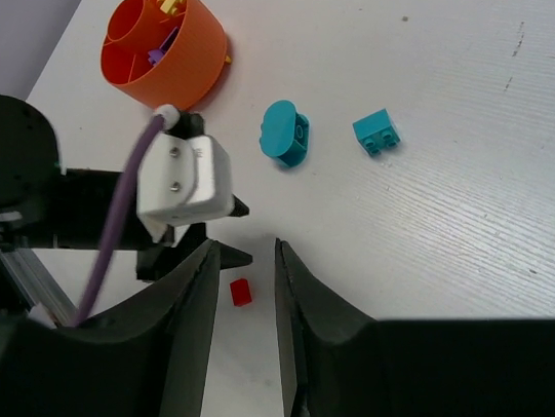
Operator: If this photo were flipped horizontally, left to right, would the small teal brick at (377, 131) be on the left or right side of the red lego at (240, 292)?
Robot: left
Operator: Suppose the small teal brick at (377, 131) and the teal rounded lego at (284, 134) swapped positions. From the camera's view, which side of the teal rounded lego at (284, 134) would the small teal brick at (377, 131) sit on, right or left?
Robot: left
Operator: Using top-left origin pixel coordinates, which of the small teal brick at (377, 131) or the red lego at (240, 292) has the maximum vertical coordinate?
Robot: the red lego
